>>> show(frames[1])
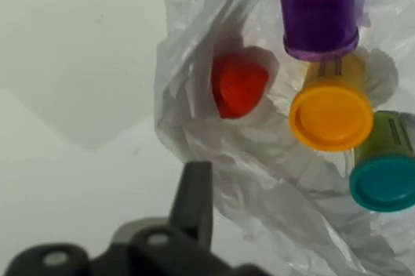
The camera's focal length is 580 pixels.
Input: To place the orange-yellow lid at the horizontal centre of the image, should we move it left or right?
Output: left
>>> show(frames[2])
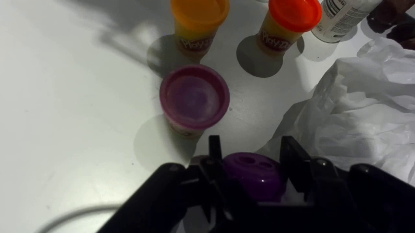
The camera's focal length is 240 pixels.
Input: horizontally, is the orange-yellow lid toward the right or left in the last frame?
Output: right
